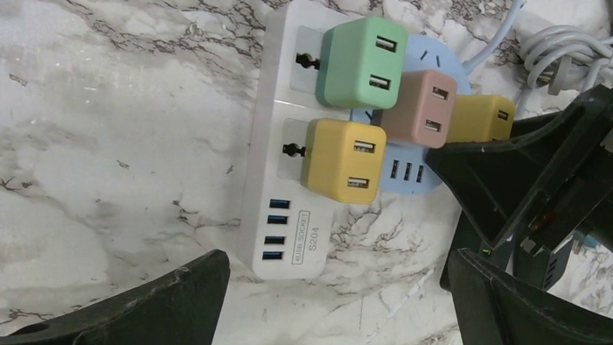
Q: Relative to my gripper, is the green plug located at (364, 46) on the left or the right? Tell me briefly.
A: That's right.
Q: Camera view: the round blue socket left or right of the gripper? Tell me briefly.
A: It's right for the round blue socket.
Q: Please find the distance between the yellow plug located at (345, 144) and the gripper's fingertips. Measure in millimeters. Tell me briefly.
A: That's about 61 mm.
Q: The green plug located at (364, 46) — how far ahead of the fingertips along the approach axis, in millimeters? Tell me briefly.
A: 90 mm in the pointing direction.
Q: Along the approach axis only, how far from the fingertips to the round blue socket, in millimeters? Tell me briefly.
A: Around 109 mm to go.
